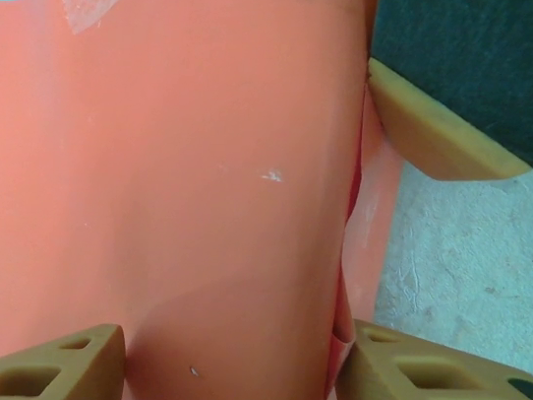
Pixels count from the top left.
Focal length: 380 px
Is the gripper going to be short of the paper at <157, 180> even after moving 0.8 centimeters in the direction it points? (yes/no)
Yes

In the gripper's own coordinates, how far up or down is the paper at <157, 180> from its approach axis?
Up by 3.3 centimeters

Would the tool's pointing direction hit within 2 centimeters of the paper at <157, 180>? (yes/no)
No

